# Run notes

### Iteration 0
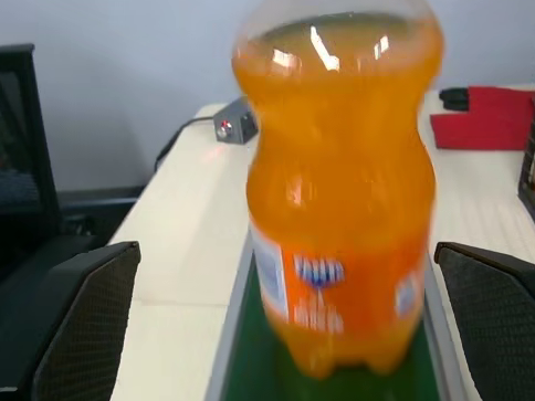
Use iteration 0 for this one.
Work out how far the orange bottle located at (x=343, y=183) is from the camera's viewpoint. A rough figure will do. The camera is 132 mm from the orange bottle located at (x=343, y=183).

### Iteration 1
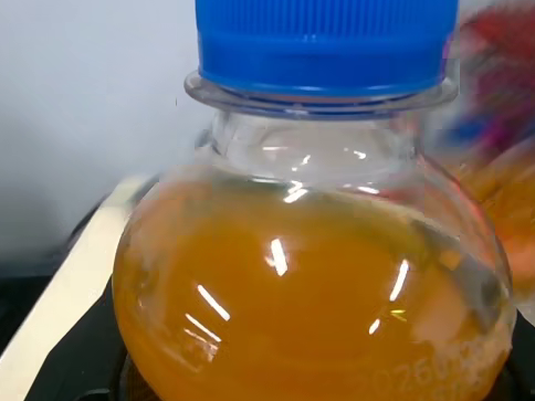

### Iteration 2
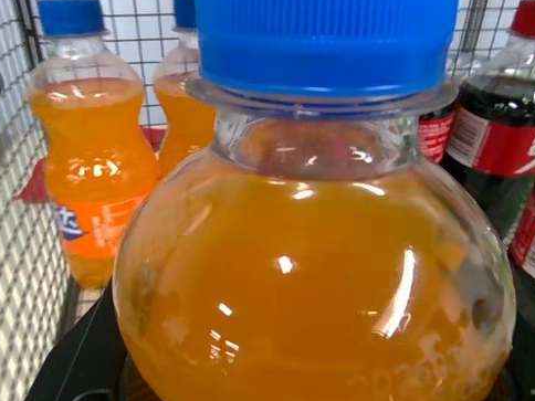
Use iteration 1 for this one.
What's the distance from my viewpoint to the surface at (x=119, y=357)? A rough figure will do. 61 mm, roughly.
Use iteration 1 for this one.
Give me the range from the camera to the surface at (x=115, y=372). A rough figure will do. I'd say 59 mm.
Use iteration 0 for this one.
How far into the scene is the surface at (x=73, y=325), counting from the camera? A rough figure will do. Looks like 64 mm.
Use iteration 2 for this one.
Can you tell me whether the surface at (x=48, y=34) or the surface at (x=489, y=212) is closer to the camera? The closer one is the surface at (x=48, y=34).
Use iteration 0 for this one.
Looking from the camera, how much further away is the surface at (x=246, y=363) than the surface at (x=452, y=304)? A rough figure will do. It's 79 mm farther away.
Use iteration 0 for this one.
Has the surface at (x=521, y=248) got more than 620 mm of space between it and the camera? No.
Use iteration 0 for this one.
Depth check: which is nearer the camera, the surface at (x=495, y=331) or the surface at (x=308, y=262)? The surface at (x=495, y=331), it seems.
